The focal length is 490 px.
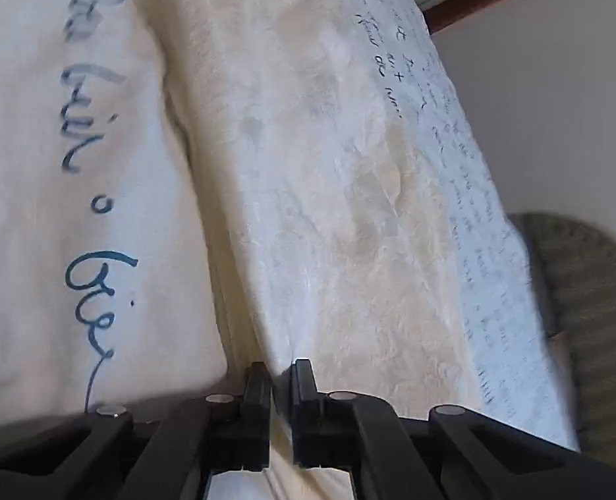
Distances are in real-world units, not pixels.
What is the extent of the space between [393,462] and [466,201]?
372 mm

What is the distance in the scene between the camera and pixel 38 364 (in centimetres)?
9.7

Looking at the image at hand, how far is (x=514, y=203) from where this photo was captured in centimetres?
151.3

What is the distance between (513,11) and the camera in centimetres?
149.9

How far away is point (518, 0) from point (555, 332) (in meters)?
1.158

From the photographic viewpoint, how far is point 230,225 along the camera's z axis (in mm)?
137

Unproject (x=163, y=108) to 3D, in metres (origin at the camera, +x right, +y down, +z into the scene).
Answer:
(-0.046, -0.046, 0.148)

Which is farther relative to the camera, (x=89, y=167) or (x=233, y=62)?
(x=233, y=62)

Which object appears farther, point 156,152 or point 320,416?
point 156,152

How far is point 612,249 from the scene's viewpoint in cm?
131.4

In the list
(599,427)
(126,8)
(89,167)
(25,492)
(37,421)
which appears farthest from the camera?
(599,427)

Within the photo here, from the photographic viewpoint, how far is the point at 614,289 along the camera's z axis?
130.1 cm

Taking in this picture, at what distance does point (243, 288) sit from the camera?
134 mm

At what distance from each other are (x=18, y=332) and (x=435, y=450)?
9.1 cm

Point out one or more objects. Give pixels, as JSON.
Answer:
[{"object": "pants", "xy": [318, 115]}]

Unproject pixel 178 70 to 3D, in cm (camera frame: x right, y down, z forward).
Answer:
(-4.2, -6.0, 15.2)

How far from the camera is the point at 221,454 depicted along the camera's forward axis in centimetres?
9.1

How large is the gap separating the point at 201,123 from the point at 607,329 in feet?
5.021
